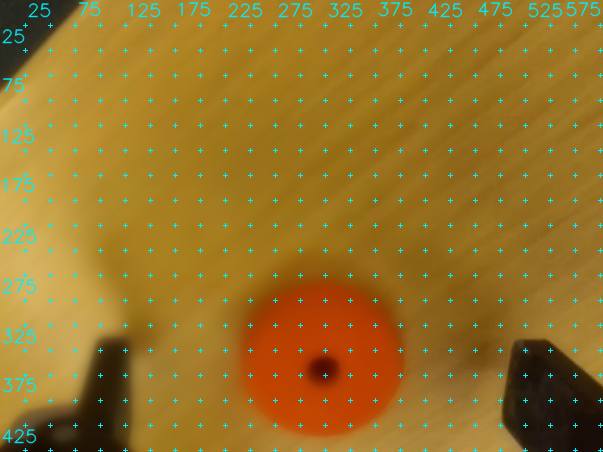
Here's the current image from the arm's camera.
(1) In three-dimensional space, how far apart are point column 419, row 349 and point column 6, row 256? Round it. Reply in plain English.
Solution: 10 centimeters
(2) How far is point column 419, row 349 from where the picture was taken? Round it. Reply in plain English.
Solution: That's 17 centimeters.
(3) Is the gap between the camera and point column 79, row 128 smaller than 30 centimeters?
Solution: Yes.
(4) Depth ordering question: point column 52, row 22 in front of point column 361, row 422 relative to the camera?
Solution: No.
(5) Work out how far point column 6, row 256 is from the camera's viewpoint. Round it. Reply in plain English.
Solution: About 16 centimeters.
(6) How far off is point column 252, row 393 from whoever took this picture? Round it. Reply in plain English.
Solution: 16 centimeters from the camera.
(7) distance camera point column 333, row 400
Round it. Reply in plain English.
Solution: Around 17 centimeters.
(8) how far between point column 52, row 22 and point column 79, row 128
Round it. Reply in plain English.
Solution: Roughly 105 centimeters in a straight line.
